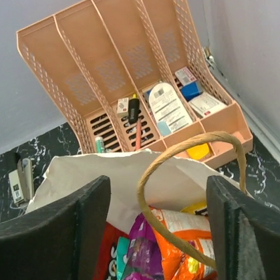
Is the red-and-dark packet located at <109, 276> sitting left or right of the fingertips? Left.
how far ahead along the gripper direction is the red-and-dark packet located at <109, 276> ~1.2 cm.
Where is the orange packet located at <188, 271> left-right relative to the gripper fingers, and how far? Right: 2.5 cm.
